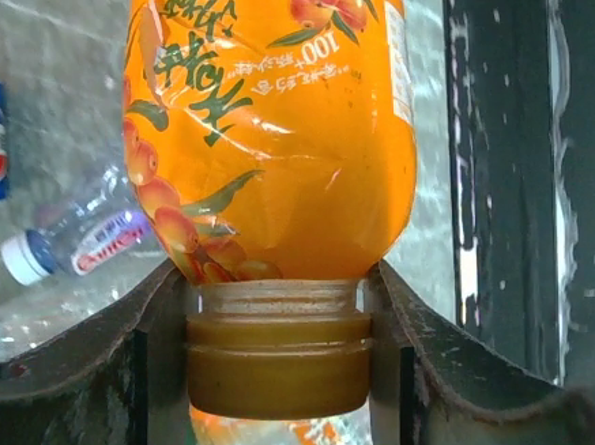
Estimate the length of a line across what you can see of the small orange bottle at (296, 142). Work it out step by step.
Physical size ≈ 5.9 cm
Edge pixels: (125, 142), (413, 142)
Apparent size = 413 - 125 = 288 px
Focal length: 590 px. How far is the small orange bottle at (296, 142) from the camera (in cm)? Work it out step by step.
Depth = focal length * physical size / apparent size = 590 * 5.9 / 288 = 12.1 cm
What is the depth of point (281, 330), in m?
0.111
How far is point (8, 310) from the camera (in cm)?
36.8
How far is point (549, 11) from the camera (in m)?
0.366
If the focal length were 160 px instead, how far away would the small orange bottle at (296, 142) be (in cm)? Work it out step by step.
Depth = focal length * physical size / apparent size = 160 * 5.9 / 288 = 3.3 cm
